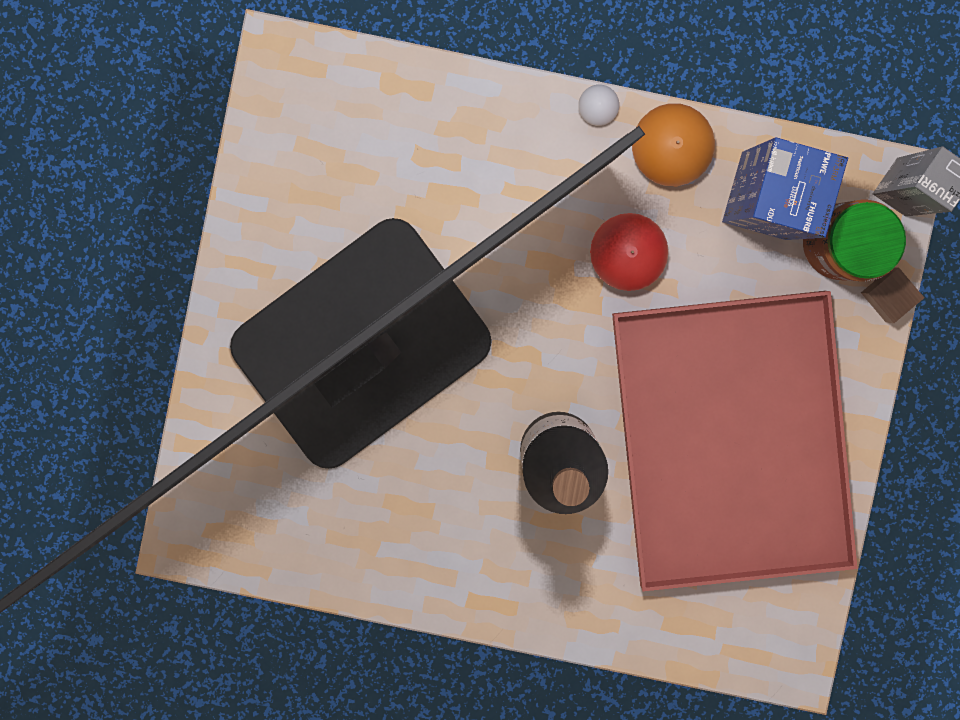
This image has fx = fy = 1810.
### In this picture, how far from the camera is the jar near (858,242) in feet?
Maybe 5.4 feet.

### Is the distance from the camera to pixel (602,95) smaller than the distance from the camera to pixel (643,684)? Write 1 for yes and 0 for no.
1

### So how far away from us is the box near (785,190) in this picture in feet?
Estimated at 5.1 feet.

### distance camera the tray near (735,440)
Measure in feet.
About 5.9 feet from the camera.

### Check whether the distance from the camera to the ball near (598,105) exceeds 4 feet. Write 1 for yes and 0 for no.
1

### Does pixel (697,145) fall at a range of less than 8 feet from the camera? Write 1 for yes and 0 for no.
1

